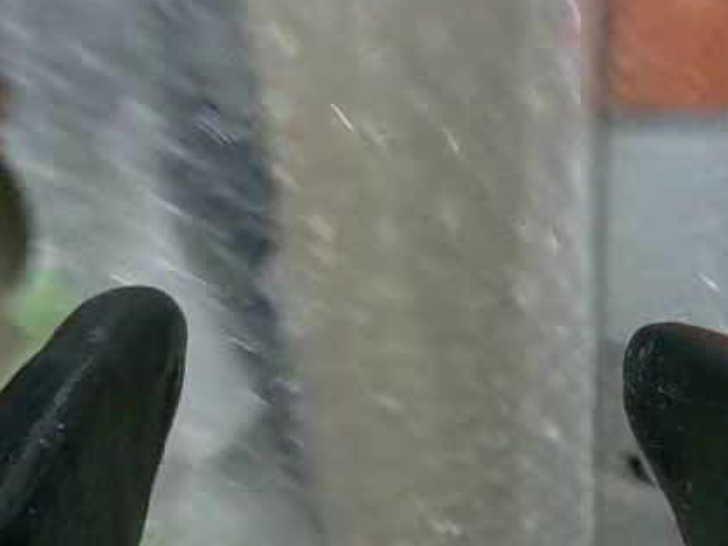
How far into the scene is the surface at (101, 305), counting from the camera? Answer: 0.086 m
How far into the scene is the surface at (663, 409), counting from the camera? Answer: 0.092 m
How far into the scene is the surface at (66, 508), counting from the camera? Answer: 0.064 m
